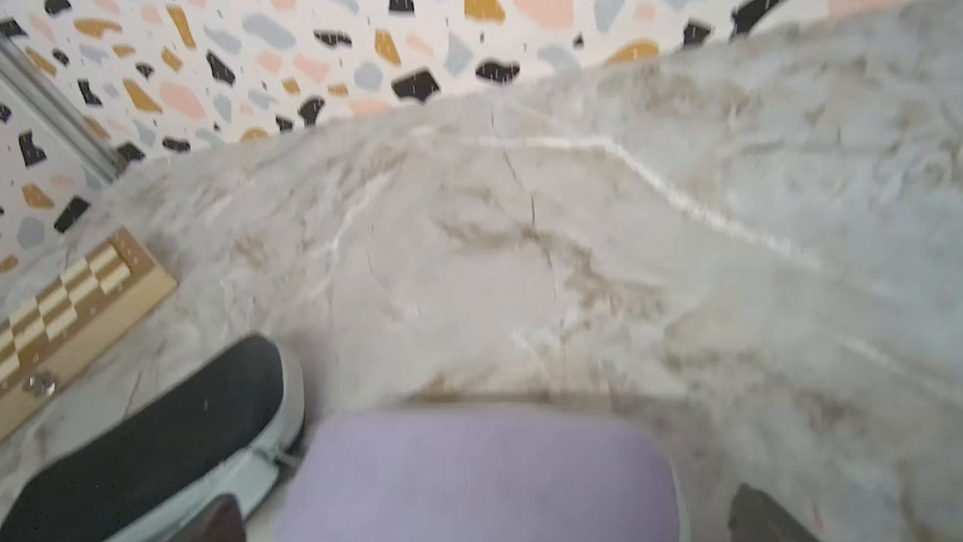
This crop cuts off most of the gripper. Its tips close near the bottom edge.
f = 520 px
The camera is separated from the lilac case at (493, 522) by 20.5 cm.
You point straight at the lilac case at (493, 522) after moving 0.0 cm right and 10.2 cm down.
